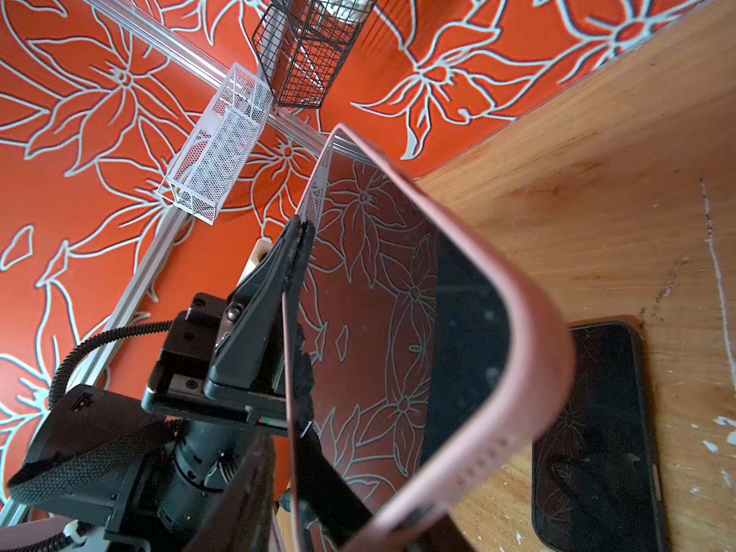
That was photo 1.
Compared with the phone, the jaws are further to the left in the image.
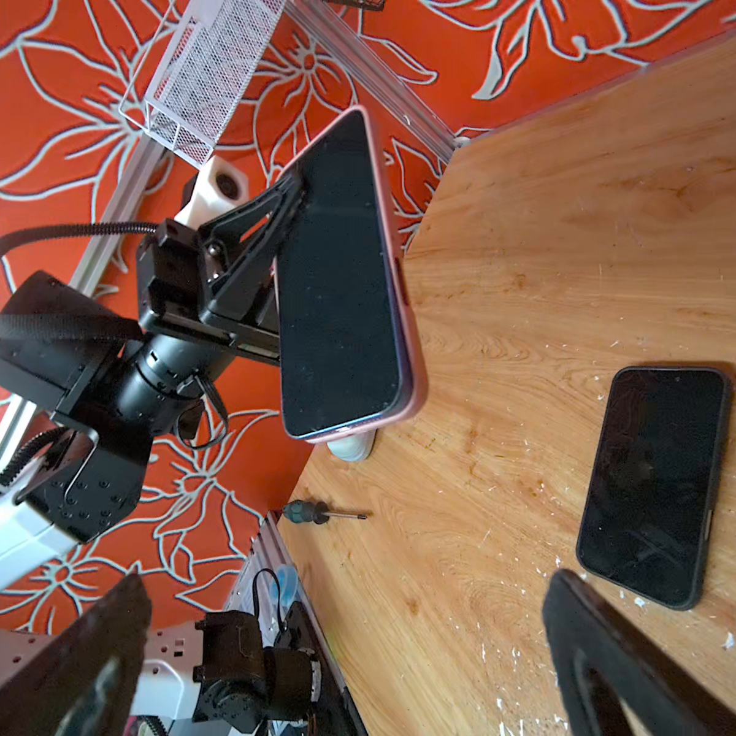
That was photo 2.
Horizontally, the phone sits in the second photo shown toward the right.
